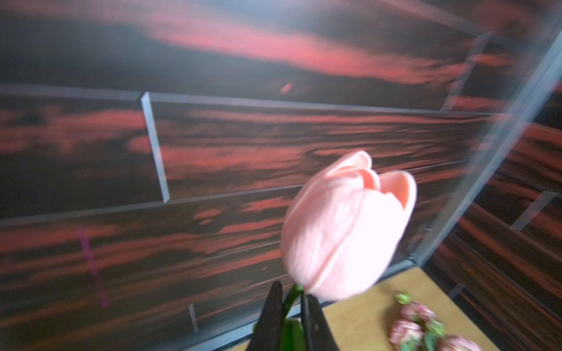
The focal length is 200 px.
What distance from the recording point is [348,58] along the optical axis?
0.229m

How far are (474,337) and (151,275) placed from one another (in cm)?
78.1

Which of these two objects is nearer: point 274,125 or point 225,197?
point 274,125

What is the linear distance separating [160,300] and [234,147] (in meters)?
0.273

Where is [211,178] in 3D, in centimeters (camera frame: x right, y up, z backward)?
(-9.2, -0.1, -23.9)

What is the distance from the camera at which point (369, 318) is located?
1.718ft

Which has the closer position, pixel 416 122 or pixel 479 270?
pixel 416 122

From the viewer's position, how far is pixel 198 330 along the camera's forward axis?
40.7 cm

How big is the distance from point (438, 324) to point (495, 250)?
0.899ft

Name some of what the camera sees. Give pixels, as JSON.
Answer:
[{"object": "pale-pink tulip bud", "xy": [346, 230]}]

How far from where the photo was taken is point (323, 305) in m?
0.531

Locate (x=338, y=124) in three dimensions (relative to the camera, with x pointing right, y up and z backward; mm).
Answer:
(70, 69, -272)

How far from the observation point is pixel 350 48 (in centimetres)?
22.3

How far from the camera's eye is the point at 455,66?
0.308 metres

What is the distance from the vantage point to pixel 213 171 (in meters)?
0.235

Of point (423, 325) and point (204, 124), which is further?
point (423, 325)

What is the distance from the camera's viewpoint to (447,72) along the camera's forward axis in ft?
1.007

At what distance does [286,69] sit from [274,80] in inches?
0.63
